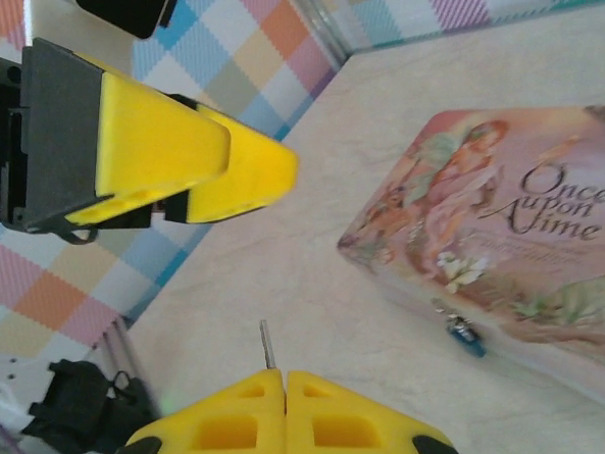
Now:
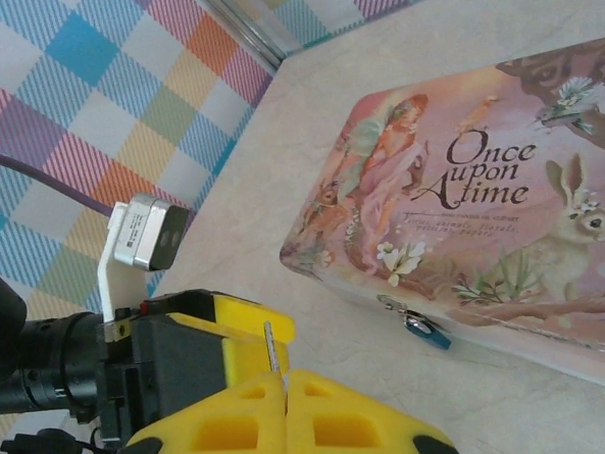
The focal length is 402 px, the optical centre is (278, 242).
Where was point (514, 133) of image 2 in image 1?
[593, 174]
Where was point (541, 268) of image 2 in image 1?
[601, 302]
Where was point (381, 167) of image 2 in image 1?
[452, 182]
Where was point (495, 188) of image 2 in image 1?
[566, 222]
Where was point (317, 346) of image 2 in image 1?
[351, 335]
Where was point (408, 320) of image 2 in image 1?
[455, 326]
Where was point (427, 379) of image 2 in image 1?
[458, 383]
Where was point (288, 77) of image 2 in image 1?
[354, 74]
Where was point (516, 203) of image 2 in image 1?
[585, 240]
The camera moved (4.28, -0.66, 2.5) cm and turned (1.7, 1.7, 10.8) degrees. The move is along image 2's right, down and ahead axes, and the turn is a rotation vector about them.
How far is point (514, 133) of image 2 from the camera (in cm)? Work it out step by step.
Match in image 1: (593, 174)
Lens distortion: small
Corrected for the turn = (593, 174) rotated by (-1.7, -1.7, -10.8) degrees = (556, 133)
Parallax in x = 556 − 514 = 42 px
Pixels from centre = 556 − 278 = 278 px
Depth = (focal length × move right − pixels from centre × move ahead) ÷ parallax = (402 × 4.28 − 278 × 2.5) ÷ 42 = (1720.56 − 695) ÷ 42 = 1025.56 ÷ 42 = 24.4 cm
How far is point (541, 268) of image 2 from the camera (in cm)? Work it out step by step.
Match in image 1: (601, 302)
Lens distortion: small
Corrected for the turn = (601, 302) rotated by (-1.7, -1.7, -10.8) degrees = (589, 253)
Parallax in x = 589 − 541 = 48 px
Pixels from centre = 589 − 278 = 311 px
Depth = (focal length × move right − pixels from centre × move ahead) ÷ parallax = (402 × 4.28 − 311 × 2.5) ÷ 48 = (1720.56 − 777.5) ÷ 48 = 943.06 ÷ 48 = 19.6 cm
